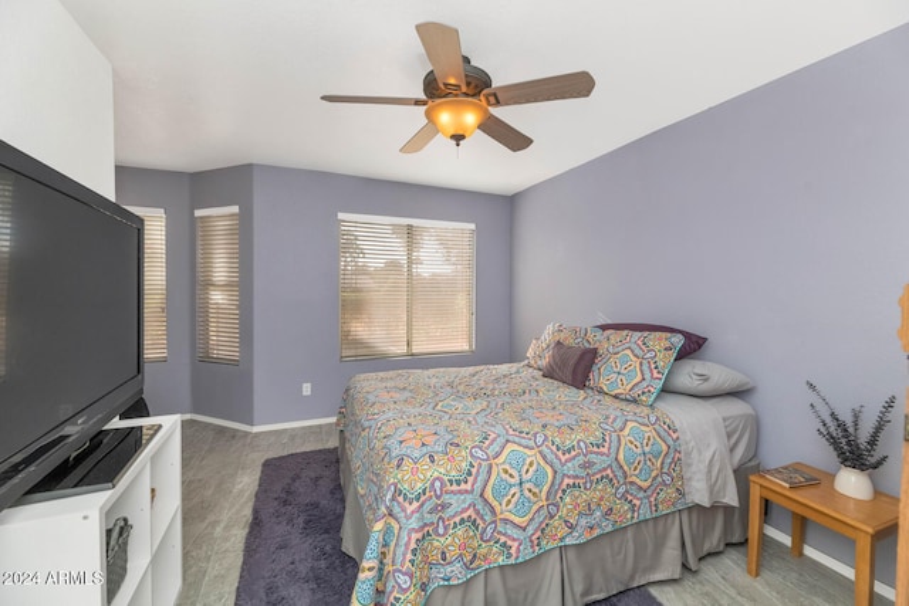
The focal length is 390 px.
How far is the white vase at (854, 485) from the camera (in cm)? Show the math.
Edges: (833, 480), (874, 489)
Actual size: about 17.6 cm
Size in pixels = sqrt((874 - 833)^2 + (489 - 480)^2) = 42 px
Depth = focal length * actual size / size in pixels = 390 * 17.6 / 42 = 163.4 cm
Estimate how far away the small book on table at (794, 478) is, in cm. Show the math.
Edges: (765, 470), (816, 484)
Actual size: about 24.2 cm
Size in pixels = sqrt((816 - 765)^2 + (484 - 470)^2) = 53 px
Depth = focal length * actual size / size in pixels = 390 * 24.2 / 53 = 178.1 cm
